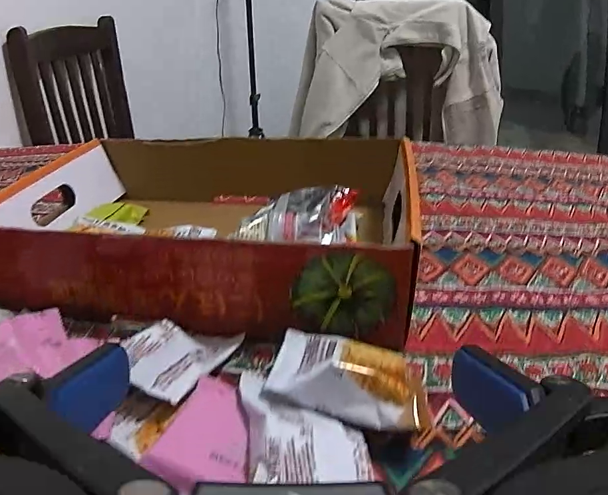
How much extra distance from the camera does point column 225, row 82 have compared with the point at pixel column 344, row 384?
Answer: It's 160.3 centimeters farther away.
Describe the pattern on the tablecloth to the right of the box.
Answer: Colorful bands of diamonds and zigzags
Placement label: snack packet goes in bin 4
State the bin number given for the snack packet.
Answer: Bin 4
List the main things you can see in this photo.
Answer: Cardboard box, snack packets, patterned tablecloth, wooden chairs, draped garment, gripper fingers
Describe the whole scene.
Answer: An open cardboard box with a few packets inside sits on a table covered by a red patterned cloth. More pink and white packets lie in front of it, between the gripper's blue-padded fingers. Behind the table are dark wooden chairs, one with a light-colored garment draped over it.
